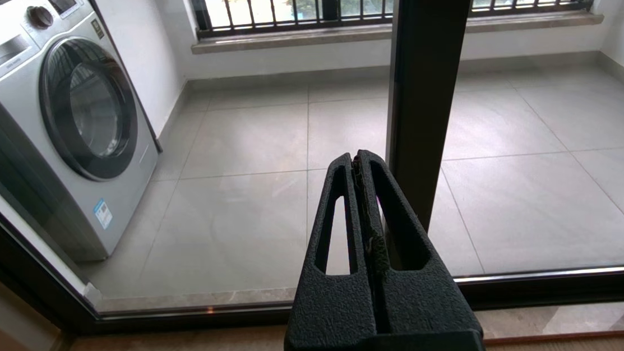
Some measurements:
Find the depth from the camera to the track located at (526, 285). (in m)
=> The camera is 1.121m from the track located at (526, 285).
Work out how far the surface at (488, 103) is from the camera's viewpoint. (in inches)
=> That's 82.1in.
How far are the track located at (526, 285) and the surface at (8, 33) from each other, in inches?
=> About 66.9in.
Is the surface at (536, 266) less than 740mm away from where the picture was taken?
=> no
